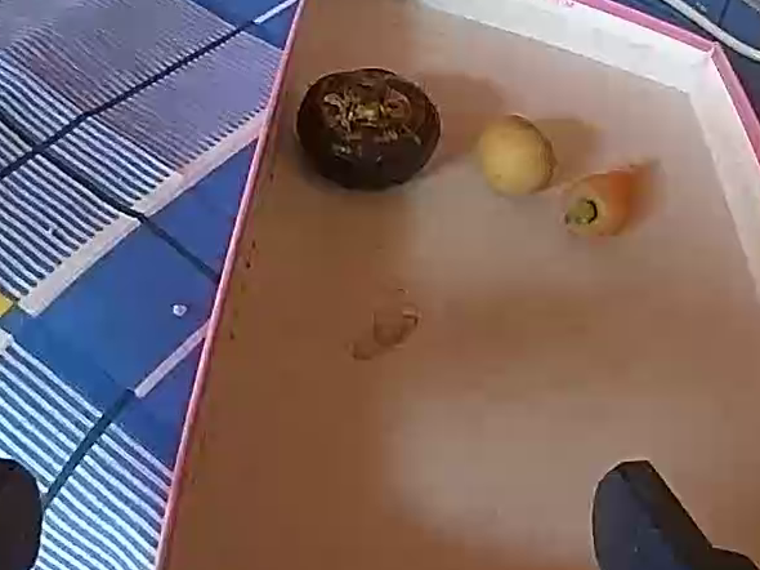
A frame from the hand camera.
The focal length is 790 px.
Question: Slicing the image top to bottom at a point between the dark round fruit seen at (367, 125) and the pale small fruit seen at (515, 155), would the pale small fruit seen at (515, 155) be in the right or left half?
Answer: right

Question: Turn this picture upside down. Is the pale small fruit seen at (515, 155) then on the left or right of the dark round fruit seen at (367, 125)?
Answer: left

